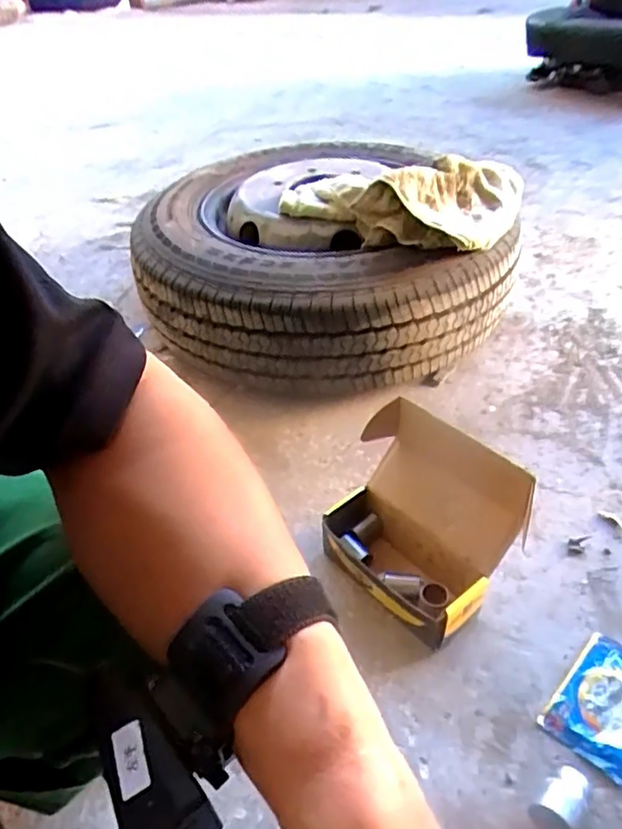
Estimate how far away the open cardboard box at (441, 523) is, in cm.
64.4
